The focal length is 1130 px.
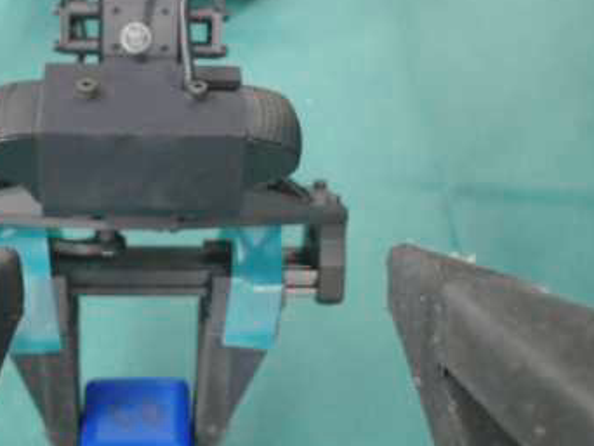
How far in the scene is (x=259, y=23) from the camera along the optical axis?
27.17 inches

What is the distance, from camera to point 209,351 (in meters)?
0.369

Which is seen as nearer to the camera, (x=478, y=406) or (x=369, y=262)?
(x=478, y=406)

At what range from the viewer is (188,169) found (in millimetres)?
296

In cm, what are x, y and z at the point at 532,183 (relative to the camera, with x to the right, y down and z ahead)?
(12.3, -2.1, 60.4)

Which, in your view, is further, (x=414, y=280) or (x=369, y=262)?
(x=369, y=262)

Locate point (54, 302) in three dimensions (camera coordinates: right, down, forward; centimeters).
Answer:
(-7.5, 2.5, 34.5)

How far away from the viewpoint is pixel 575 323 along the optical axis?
114 millimetres

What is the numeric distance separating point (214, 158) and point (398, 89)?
372 millimetres

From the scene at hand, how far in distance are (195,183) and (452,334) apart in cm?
17.7

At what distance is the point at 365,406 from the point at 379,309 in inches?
2.33

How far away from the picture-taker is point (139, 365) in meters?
0.480

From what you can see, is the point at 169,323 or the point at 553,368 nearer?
the point at 553,368

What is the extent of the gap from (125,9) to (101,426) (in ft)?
0.514

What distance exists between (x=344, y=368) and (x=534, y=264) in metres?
0.121

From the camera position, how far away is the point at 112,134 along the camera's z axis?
28.8 centimetres

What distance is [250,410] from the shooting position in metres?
0.470

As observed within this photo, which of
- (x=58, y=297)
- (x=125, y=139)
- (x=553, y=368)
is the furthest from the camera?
(x=58, y=297)

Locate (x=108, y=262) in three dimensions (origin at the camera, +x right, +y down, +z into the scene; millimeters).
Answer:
(-60, 13, 358)

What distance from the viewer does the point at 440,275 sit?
13.5 centimetres

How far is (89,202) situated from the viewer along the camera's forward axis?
29.8 cm

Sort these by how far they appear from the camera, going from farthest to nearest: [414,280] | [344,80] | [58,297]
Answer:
[344,80] > [58,297] > [414,280]

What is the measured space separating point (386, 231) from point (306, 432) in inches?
5.31
